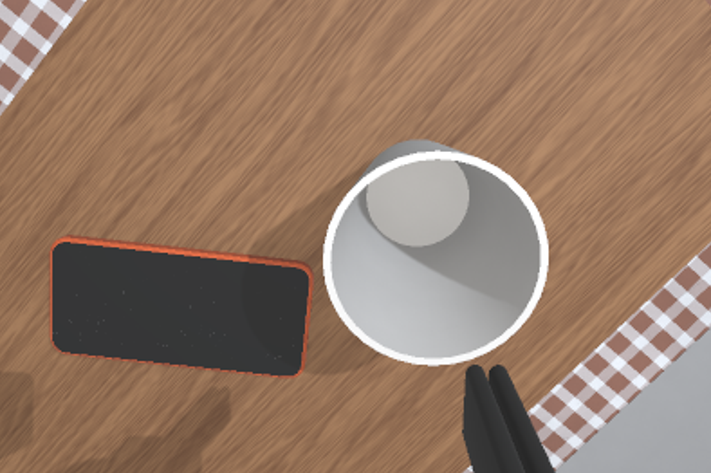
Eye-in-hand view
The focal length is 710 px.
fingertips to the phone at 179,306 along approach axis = 0.217 m
